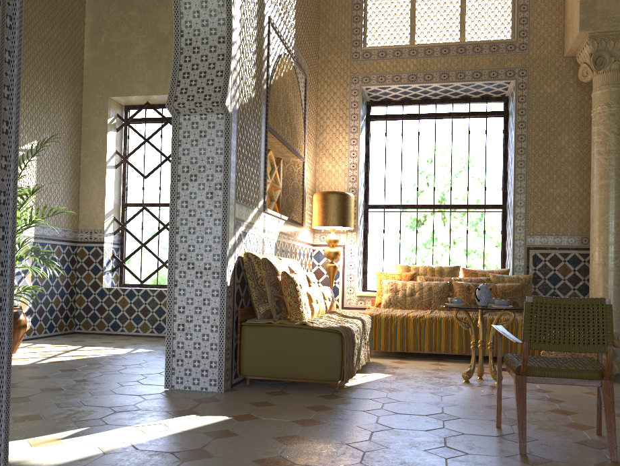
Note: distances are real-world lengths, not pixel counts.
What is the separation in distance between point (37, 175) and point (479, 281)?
8.37 metres

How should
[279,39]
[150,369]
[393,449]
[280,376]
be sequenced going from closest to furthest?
[393,449]
[280,376]
[150,369]
[279,39]

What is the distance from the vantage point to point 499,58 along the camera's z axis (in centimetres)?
1109

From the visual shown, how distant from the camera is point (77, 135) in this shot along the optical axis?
1260 cm

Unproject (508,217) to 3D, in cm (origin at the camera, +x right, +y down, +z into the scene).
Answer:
(380, -28, 1141)

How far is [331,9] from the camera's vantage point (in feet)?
38.7

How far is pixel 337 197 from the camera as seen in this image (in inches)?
408

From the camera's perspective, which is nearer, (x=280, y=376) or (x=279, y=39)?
(x=280, y=376)

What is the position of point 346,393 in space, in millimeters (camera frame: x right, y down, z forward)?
(415, 1814, 6650)

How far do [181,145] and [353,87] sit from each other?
5.61 m

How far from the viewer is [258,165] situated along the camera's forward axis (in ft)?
25.8

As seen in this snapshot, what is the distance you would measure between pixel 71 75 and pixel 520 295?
9779 mm

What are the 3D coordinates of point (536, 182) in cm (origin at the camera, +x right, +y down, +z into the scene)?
(407, -91, 1078)

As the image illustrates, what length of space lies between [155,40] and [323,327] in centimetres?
841

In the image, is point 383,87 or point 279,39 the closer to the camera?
point 279,39

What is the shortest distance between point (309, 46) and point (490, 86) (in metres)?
3.49

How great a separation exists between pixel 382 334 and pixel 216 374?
3.98m

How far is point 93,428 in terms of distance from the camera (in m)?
4.89

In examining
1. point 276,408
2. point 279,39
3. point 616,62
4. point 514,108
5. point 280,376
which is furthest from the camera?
point 514,108

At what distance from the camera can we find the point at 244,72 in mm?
7260

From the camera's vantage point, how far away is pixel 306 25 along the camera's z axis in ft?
35.1

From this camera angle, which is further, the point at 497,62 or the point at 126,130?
the point at 126,130

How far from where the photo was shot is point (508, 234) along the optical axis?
37.6 feet
